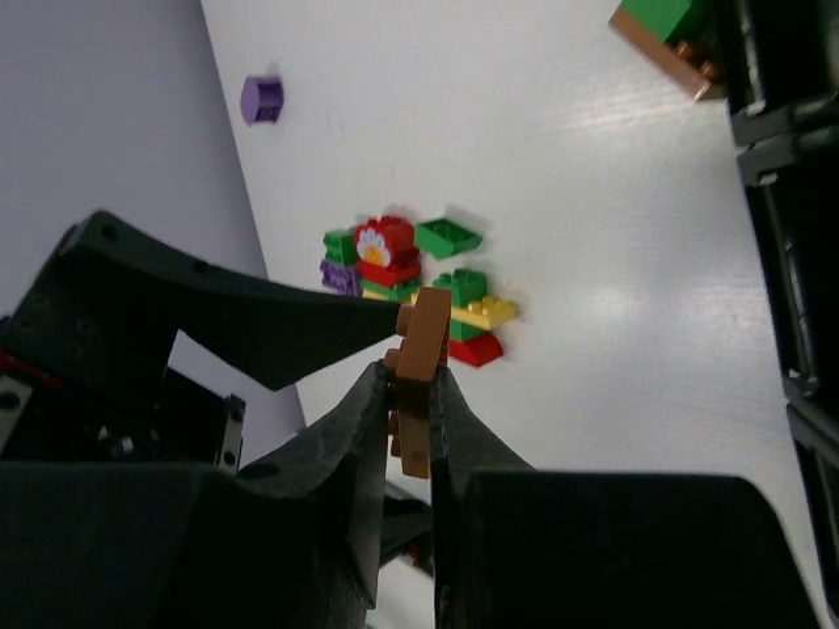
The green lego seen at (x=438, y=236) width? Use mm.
46 millimeters.
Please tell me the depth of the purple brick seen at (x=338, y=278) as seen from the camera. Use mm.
534 millimeters.
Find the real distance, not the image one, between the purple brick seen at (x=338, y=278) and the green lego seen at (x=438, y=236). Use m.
0.164 meters.
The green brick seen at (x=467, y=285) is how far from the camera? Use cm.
41.0 centimeters.
